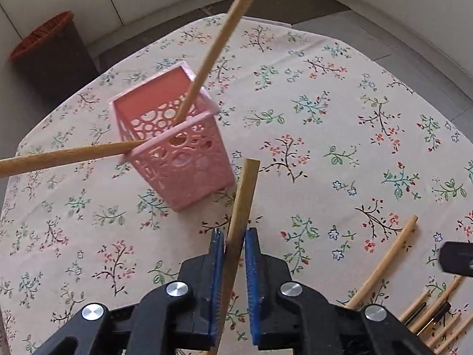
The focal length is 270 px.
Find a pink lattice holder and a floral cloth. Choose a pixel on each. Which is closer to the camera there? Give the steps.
Pink lattice holder: at (183, 161), depth ≈ 20.8 cm
Floral cloth: at (355, 155), depth ≈ 25.5 cm
Depths: 20.8 < 25.5
Closer to the camera: pink lattice holder
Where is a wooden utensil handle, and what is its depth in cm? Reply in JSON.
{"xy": [7, 167], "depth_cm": 9.0}
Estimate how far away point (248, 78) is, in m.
0.343
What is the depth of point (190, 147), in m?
0.200
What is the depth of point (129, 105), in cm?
21.9
